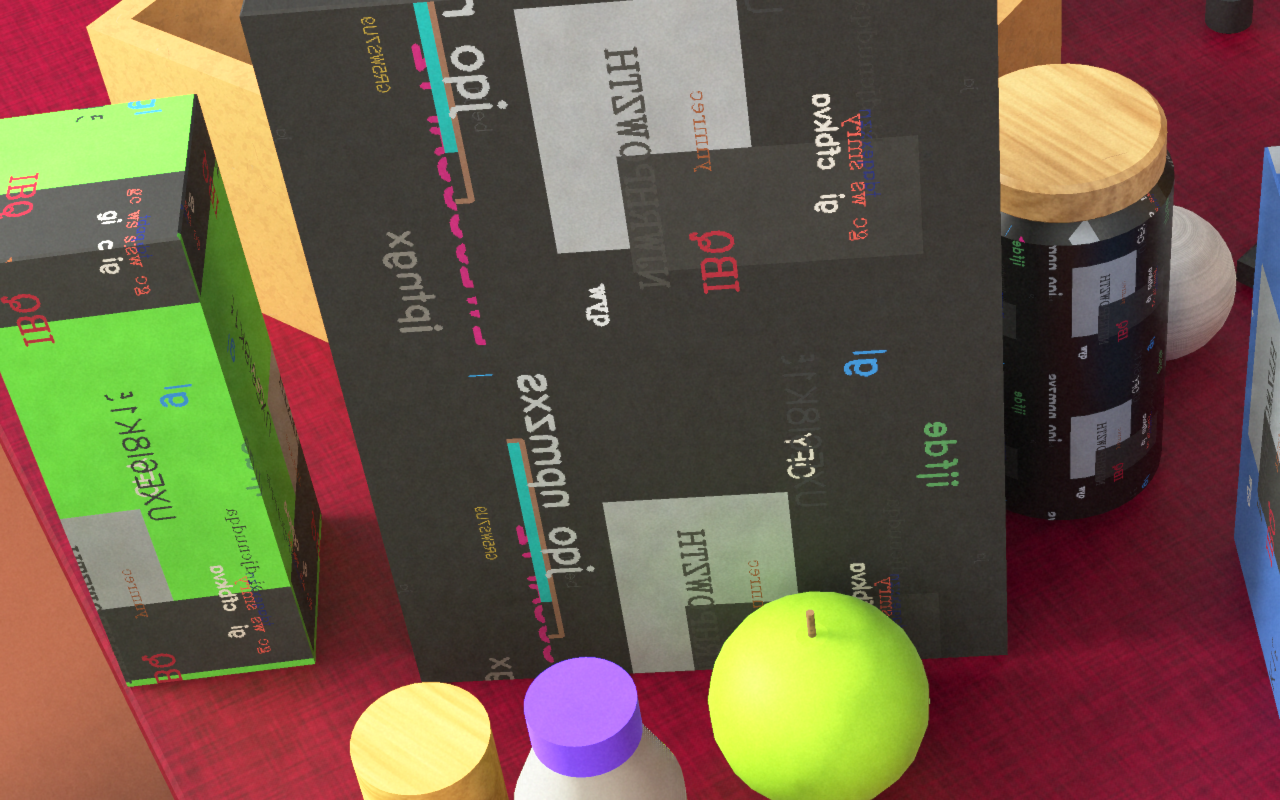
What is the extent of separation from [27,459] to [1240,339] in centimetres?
45.5

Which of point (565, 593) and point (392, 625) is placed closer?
point (565, 593)

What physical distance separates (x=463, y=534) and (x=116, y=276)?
5.41 inches

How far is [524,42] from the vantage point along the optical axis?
0.638 meters

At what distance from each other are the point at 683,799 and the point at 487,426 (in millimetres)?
136

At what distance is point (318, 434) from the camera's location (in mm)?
916

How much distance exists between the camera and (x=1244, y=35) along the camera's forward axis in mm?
1028

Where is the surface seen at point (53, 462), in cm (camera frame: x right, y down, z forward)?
(-18.2, 1.9, 76.0)

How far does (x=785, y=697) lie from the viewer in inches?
28.62

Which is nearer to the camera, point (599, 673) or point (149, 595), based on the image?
point (599, 673)

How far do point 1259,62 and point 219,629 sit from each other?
49.3 centimetres

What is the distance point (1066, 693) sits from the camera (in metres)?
0.788

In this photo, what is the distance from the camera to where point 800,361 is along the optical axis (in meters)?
0.713

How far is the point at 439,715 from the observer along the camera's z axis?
0.732 metres

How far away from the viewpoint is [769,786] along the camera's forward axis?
2.425 feet

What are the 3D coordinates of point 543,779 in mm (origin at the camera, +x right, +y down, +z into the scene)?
(-26, 101, 650)

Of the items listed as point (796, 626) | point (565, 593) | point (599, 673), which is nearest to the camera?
point (599, 673)
